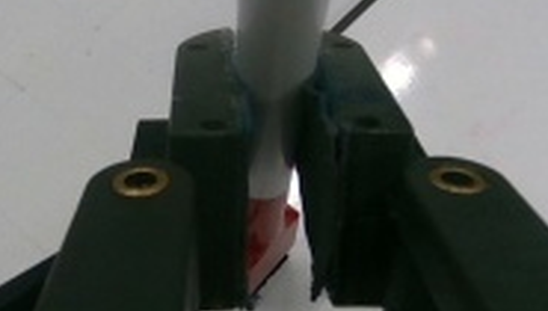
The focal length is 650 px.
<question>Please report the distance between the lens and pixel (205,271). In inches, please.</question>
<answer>~3.4 inches</answer>
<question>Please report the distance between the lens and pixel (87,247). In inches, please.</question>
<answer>~2.6 inches</answer>
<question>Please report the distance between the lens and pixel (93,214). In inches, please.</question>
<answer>~2.8 inches</answer>
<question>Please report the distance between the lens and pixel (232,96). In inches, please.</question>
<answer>~3.6 inches</answer>
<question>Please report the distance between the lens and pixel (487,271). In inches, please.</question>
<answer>~2.5 inches</answer>
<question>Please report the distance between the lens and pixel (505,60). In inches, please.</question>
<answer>~7.0 inches</answer>
